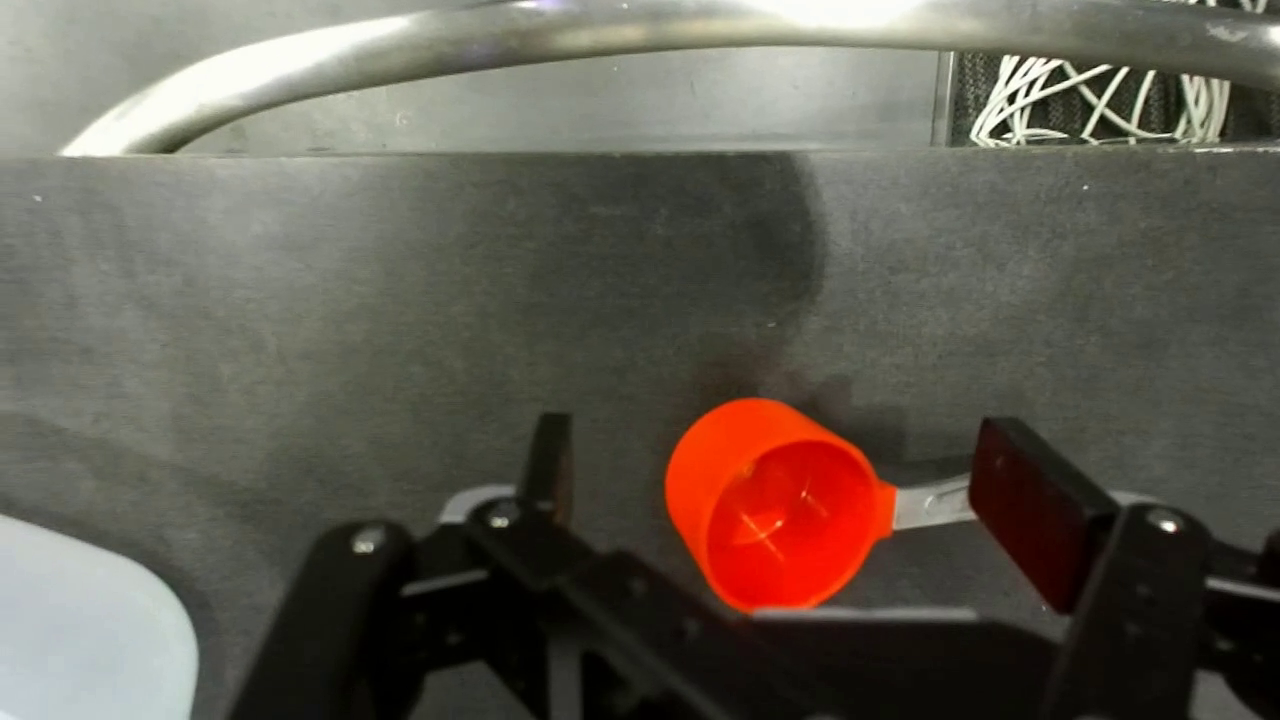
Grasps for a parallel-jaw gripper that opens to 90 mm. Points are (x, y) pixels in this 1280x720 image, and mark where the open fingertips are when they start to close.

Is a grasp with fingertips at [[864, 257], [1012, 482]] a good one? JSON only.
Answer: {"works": false, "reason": "misses"}

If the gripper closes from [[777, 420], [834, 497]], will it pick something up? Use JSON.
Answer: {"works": false, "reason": "too_narrow"}

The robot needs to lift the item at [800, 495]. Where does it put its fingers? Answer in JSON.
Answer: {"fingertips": [[683, 583], [883, 376]]}

